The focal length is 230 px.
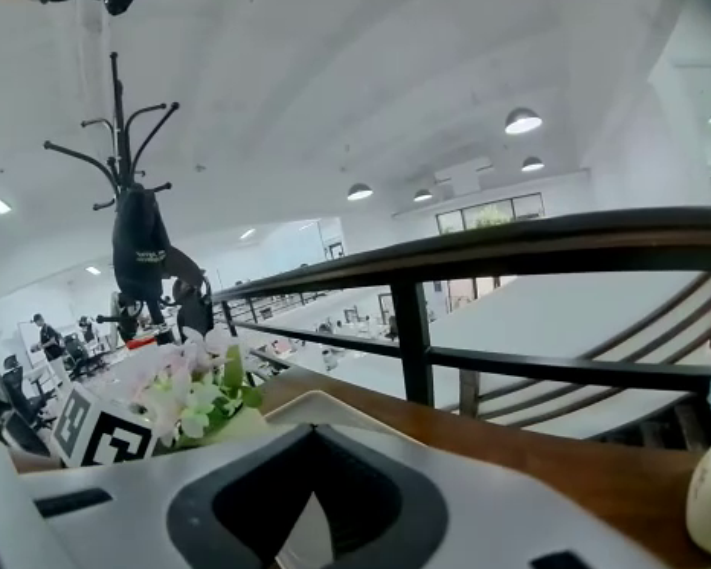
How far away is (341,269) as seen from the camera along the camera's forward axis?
550 millimetres

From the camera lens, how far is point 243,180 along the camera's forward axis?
374.3 centimetres

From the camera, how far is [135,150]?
223.3cm

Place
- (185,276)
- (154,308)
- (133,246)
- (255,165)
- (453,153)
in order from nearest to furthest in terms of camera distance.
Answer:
(133,246), (154,308), (185,276), (255,165), (453,153)

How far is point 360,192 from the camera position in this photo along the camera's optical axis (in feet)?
14.670

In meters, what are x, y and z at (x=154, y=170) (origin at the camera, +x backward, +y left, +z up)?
(-2.659, 3.028, 1.943)

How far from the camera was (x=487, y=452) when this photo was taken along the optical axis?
25.4 cm

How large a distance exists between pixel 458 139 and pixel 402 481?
18.990ft

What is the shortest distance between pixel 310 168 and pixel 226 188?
1.728 meters

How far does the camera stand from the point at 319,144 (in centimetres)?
404.5

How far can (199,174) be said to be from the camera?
125.08 inches

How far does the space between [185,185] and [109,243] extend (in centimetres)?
164.6

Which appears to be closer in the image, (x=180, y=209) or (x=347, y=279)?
(x=347, y=279)

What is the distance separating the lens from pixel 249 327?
3.902ft

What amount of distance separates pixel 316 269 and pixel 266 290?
33.3 cm

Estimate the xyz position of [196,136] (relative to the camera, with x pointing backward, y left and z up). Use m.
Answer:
(-2.729, 2.286, 2.357)

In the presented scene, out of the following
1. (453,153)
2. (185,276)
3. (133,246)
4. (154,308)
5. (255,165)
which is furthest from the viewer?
(453,153)

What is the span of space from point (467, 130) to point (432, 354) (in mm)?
5349

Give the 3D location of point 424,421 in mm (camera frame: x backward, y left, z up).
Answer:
(-341, -122, -221)

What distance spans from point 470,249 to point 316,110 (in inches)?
160.21

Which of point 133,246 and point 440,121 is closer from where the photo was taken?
point 133,246

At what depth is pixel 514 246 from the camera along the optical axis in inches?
12.22

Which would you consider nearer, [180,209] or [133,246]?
[133,246]
